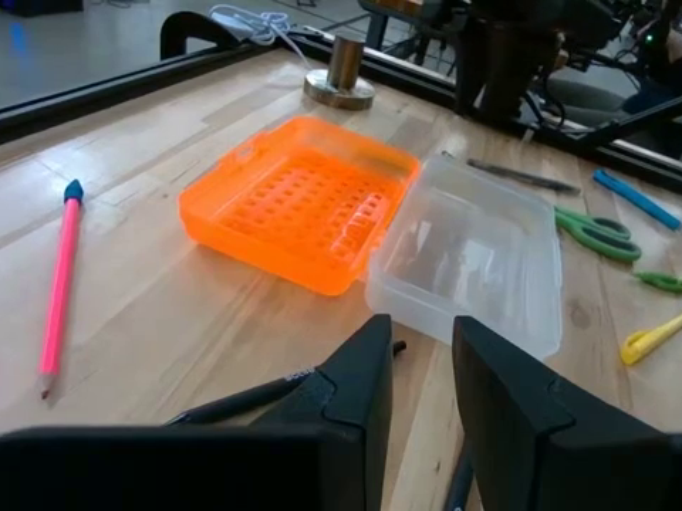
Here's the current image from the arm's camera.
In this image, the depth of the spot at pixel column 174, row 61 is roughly 55.3 centimeters.
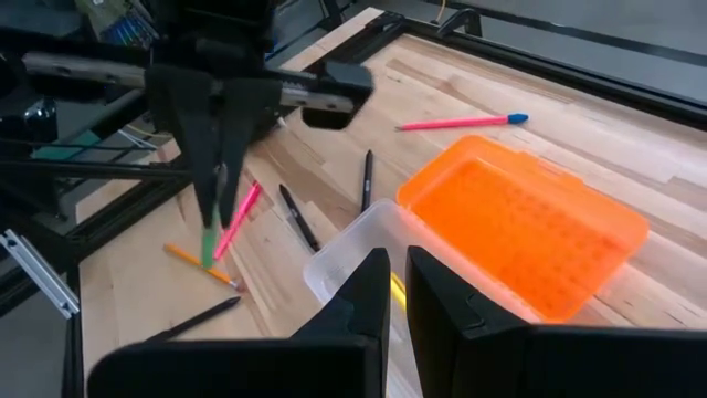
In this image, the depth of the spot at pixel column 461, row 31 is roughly 63.3 centimeters.
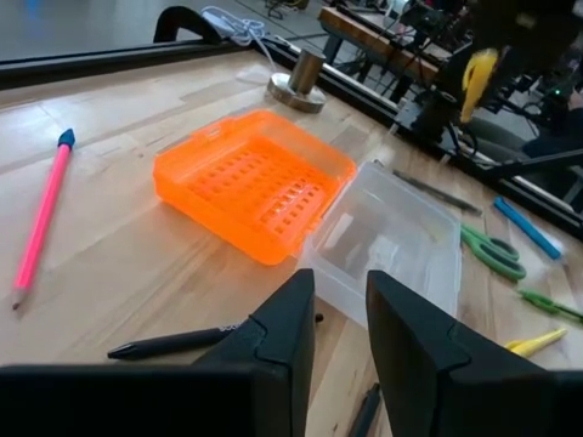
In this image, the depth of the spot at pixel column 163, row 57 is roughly 53.7 centimeters.
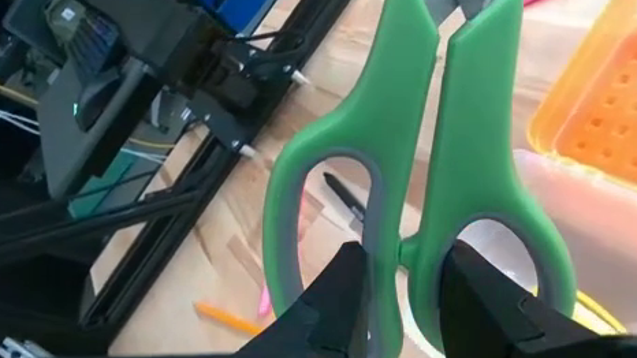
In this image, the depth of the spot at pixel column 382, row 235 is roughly 9.4 centimeters.
